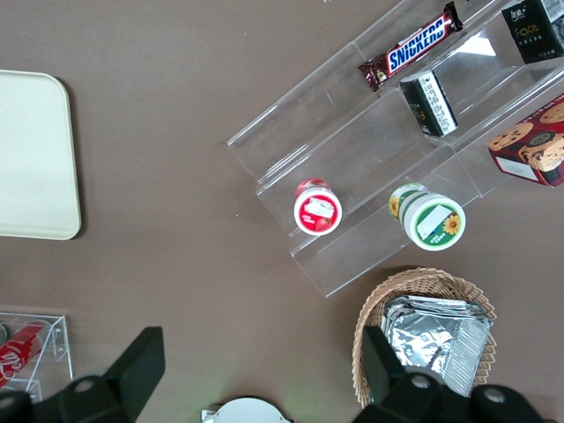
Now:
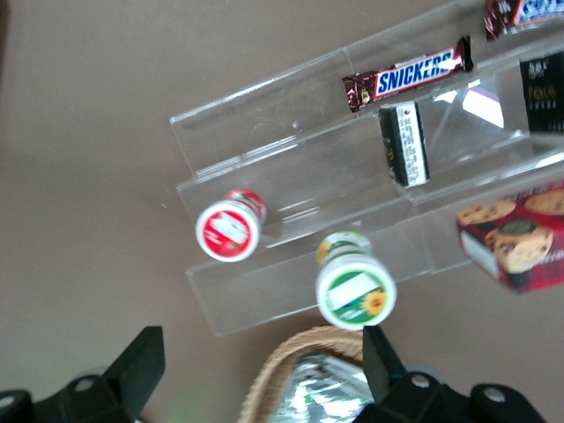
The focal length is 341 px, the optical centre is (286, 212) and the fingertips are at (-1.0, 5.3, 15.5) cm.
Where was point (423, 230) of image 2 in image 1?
[464, 166]
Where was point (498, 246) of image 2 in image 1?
[530, 155]
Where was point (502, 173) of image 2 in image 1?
[513, 102]
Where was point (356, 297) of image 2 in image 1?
[438, 224]
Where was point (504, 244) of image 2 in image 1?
[535, 153]
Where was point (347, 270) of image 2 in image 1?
[426, 207]
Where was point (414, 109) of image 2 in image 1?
[432, 75]
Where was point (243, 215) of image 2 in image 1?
[327, 195]
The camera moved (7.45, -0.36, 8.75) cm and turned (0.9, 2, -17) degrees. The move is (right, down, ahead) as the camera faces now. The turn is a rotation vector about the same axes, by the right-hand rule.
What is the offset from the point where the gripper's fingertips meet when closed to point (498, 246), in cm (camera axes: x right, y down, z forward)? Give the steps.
Same point in image 1: (530, 155)
Lens distortion: small, but the parallax is too slight for a reliable depth
Depth ≈ 24.0 cm
Right of the camera ≈ 15.1 cm
Down from the camera ≈ 2.4 cm
Offset = (right, down, depth) - fingertips = (15.1, 2.4, 24.0) - (-1.0, 5.3, 15.5) = (16.1, -2.9, 8.5) cm
Between the fingers? no
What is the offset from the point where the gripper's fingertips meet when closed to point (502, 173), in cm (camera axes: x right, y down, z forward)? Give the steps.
Same point in image 1: (513, 102)
Lens distortion: small, but the parallax is too slight for a reliable depth
Depth ≈ 30.3 cm
Right of the camera ≈ 19.5 cm
Down from the camera ≈ -3.5 cm
Offset = (right, down, depth) - fingertips = (19.5, -3.5, 30.3) - (-1.0, 5.3, 15.5) = (20.5, -8.8, 14.8) cm
Between the fingers? no
